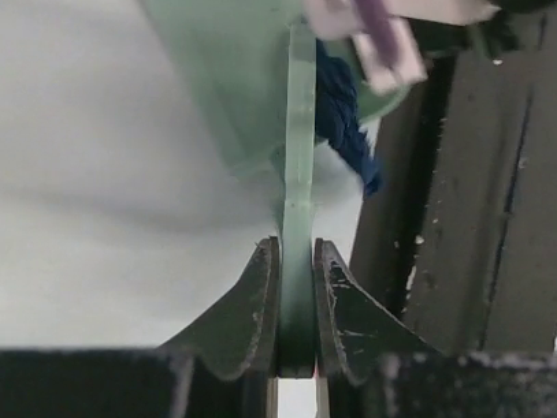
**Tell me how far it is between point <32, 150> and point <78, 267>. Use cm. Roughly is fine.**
A string stretched from point <32, 150> to point <78, 267> would measure 7 cm.

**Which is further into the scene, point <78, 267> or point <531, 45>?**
Out of point <78, 267> and point <531, 45>, the one further from the camera is point <531, 45>.

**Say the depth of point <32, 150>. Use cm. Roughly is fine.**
Along the camera's viewing axis, point <32, 150> is 28 cm out.

